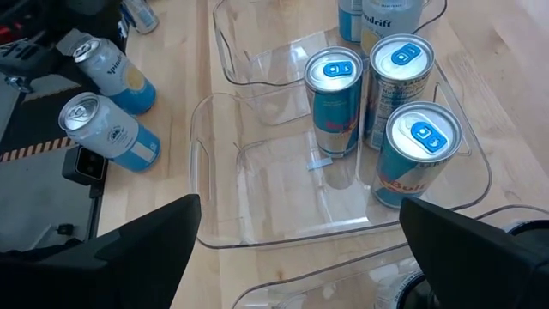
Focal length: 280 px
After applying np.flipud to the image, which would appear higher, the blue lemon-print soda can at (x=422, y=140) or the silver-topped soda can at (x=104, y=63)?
the blue lemon-print soda can
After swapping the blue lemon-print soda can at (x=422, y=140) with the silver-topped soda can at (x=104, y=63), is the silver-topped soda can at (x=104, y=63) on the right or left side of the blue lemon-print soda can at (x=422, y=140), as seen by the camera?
right
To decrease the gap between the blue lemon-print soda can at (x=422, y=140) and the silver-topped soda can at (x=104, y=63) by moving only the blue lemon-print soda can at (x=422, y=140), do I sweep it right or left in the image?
left
